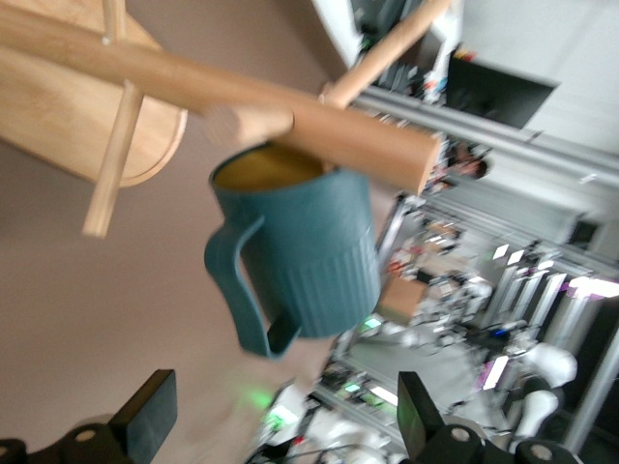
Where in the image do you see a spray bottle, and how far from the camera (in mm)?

No spray bottle in view, so I can't say.

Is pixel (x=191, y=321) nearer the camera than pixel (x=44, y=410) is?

no

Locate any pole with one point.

(x=290, y=106)

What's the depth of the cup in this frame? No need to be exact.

about 176 mm

